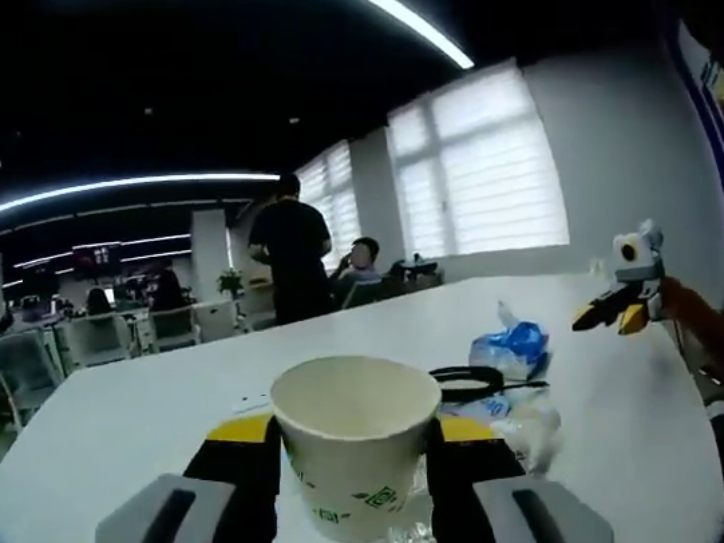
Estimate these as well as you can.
Operator: Give me the depth of the paper cup seen at (355, 442). Tell me briefly.
Robot: Somewhere near 80 millimeters.
Operator: 270 millimeters — is the point at (542, 335) closer than that to the camera? True or false?
Robot: false
Operator: Estimate the distance that separates the point at (542, 335) and the point at (340, 376). Tell me briefly.
Robot: I get 413 millimeters.
